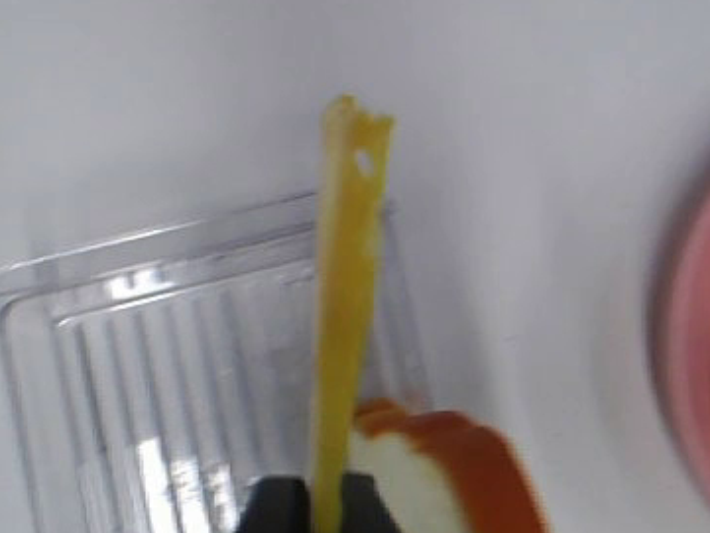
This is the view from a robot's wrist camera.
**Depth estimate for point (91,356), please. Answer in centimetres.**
35.7

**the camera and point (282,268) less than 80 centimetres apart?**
yes

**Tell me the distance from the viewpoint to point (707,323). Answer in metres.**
0.366

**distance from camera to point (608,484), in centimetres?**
36.8

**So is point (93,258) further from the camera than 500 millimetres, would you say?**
no

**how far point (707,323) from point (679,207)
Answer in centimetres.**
4.6

